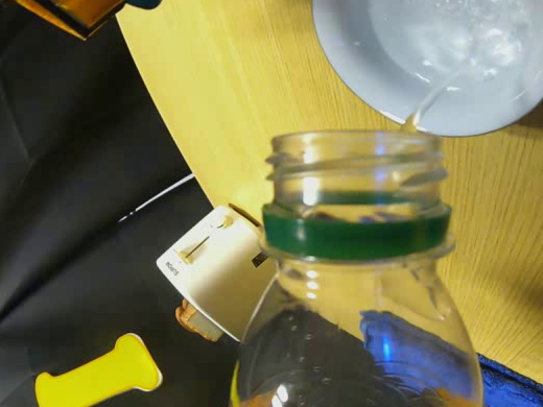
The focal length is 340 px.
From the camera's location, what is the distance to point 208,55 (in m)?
0.275

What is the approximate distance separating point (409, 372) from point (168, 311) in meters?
0.565

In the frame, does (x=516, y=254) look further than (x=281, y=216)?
Yes

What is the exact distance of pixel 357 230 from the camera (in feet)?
0.232

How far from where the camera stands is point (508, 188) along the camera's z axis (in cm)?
13.2

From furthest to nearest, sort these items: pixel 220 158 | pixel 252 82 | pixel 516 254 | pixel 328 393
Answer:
pixel 220 158 > pixel 252 82 > pixel 516 254 > pixel 328 393

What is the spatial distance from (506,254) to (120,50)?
828 mm

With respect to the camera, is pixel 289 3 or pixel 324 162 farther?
pixel 289 3

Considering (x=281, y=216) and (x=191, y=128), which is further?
(x=191, y=128)

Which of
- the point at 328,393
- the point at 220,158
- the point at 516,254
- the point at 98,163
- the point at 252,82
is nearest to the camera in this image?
the point at 328,393

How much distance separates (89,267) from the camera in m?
0.628

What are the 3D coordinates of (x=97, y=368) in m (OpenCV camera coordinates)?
(-0.347, 0.317, 0.487)

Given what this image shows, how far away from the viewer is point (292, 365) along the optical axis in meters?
0.071

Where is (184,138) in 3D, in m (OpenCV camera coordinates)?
(-0.145, -0.121, 0.524)

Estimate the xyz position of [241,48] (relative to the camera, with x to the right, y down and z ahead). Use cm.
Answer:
(-2.9, -13.2, 22.7)

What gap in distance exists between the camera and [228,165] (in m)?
0.434

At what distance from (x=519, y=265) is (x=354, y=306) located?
150 mm

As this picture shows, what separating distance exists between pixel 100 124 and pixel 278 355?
80.6 centimetres

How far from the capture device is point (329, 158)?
0.074 meters

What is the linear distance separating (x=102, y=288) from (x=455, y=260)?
2.058 ft

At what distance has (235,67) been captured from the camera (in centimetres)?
25.3

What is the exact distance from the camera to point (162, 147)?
2.683 feet

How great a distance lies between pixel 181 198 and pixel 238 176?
33.2cm
